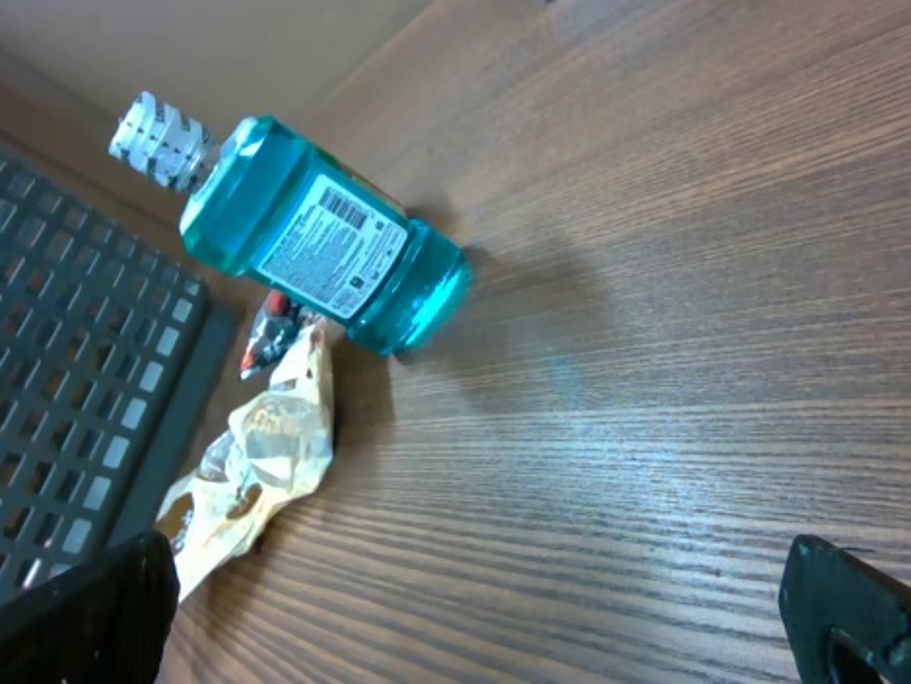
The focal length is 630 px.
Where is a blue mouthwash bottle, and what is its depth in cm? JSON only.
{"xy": [288, 224], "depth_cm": 30.2}
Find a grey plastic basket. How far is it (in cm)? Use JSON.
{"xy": [39, 335], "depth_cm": 51.0}
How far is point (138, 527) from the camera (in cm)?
54.8
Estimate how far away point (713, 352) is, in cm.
21.0
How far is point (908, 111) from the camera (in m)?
0.198
